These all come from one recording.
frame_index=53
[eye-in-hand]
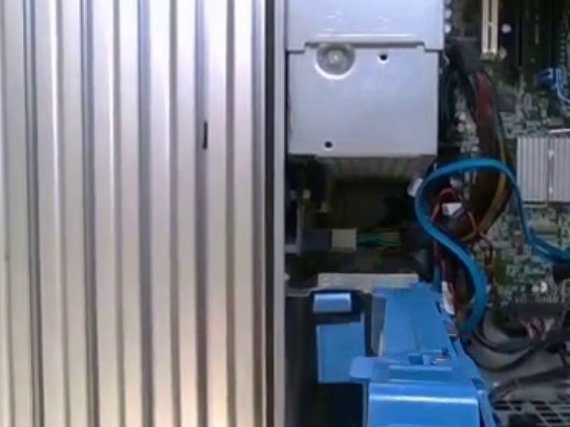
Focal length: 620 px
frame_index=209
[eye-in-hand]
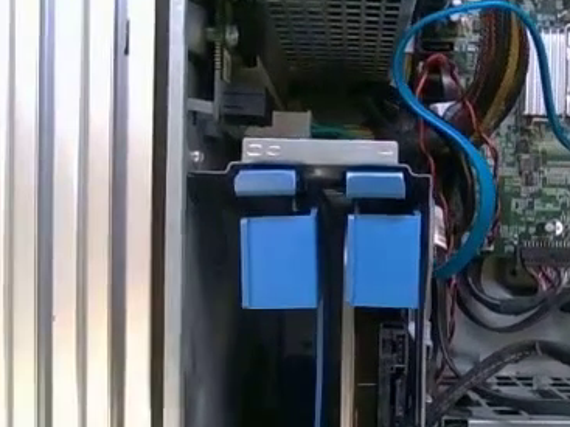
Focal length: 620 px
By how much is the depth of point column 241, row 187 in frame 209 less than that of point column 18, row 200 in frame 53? 0.275 meters.
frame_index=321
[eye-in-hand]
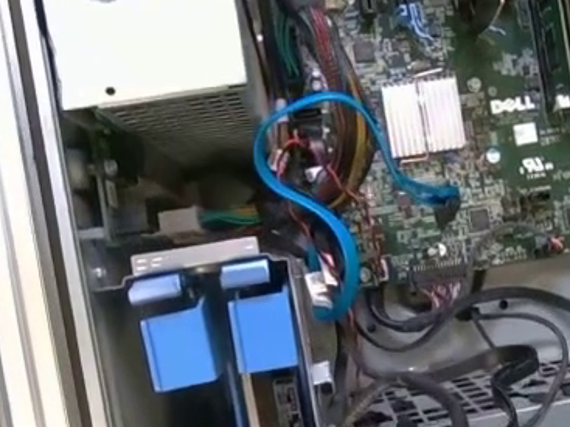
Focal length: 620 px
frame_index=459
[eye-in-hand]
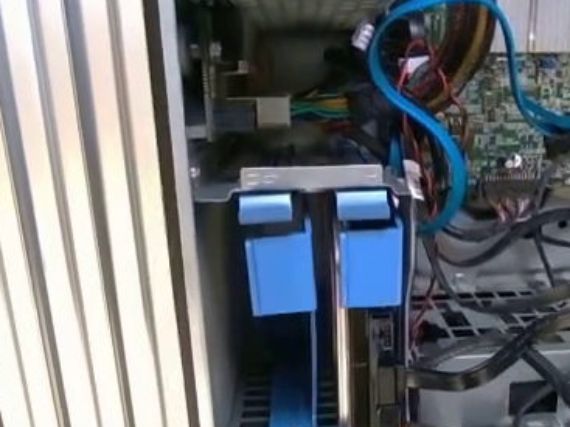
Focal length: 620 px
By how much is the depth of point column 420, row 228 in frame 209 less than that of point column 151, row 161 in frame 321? 0.102 meters.
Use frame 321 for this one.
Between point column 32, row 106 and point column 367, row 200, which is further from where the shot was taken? Point column 367, row 200.
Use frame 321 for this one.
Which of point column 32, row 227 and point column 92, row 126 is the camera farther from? Point column 32, row 227.
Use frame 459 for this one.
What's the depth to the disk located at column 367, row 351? Around 0.211 meters.
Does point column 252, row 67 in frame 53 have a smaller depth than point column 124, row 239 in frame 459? No.
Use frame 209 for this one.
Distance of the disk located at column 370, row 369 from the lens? Around 0.176 meters.
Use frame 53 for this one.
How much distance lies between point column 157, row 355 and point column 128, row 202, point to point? Around 0.107 meters.
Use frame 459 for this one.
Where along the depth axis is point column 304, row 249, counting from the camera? Around 0.198 meters.
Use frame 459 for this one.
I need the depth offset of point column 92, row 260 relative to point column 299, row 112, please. Around 0.101 meters.
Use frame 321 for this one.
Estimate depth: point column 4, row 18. Around 0.393 meters.
